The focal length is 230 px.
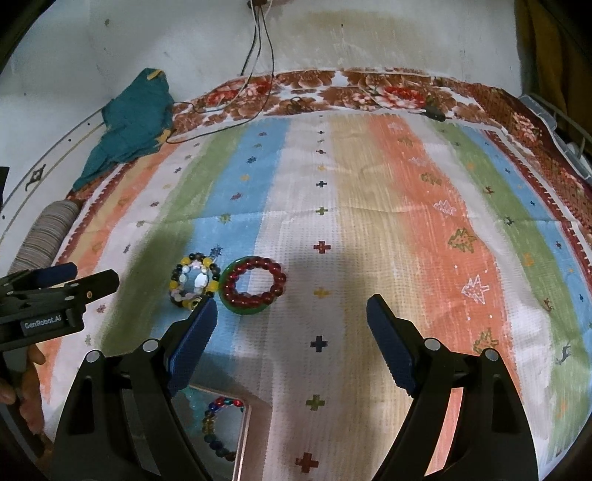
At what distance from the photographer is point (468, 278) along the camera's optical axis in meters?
0.212

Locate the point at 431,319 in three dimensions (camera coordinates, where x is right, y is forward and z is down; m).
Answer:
(0.140, 0.195, 0.080)

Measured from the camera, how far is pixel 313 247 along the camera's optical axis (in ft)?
0.892

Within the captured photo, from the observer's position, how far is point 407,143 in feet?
1.357

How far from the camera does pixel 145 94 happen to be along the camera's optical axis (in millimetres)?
692

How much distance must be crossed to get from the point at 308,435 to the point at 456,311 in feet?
0.631

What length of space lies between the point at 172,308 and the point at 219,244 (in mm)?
109

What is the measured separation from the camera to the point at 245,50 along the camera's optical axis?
0.654 metres

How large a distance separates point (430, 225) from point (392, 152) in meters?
0.199

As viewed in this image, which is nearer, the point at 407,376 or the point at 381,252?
the point at 407,376

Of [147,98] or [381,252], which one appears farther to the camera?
[147,98]

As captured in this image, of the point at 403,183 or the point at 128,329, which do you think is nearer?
the point at 128,329

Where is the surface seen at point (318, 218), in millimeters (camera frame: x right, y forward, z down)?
(31, 299, -31)

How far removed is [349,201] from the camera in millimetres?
311

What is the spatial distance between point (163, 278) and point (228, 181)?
21.2cm

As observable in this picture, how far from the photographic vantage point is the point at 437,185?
0.315 metres

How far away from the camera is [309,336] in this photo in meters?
0.205

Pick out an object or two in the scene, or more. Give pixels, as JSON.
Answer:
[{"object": "multicoloured bead bracelet", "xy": [215, 426]}]
